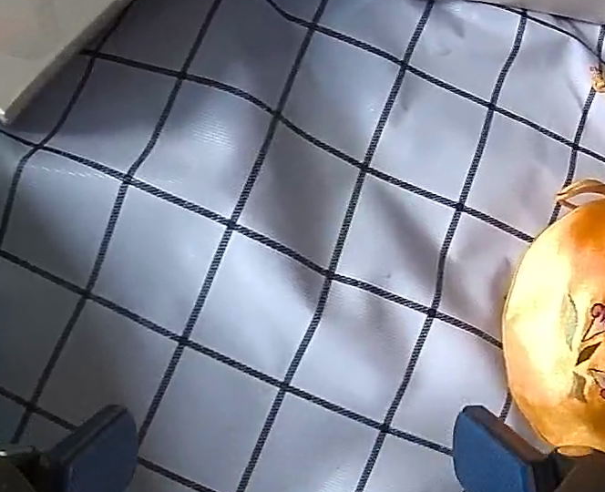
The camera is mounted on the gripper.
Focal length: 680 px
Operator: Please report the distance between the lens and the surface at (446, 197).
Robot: approximately 22.4 centimeters
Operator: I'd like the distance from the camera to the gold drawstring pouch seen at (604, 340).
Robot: approximately 17.5 centimeters
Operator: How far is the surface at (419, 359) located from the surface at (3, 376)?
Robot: approximately 13.1 centimeters
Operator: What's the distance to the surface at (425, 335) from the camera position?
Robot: approximately 21.1 centimeters
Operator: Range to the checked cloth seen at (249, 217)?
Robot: approximately 20.3 centimeters
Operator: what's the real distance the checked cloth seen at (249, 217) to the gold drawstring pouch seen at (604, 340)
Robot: approximately 10.9 centimeters
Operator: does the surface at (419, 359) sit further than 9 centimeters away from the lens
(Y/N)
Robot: Y
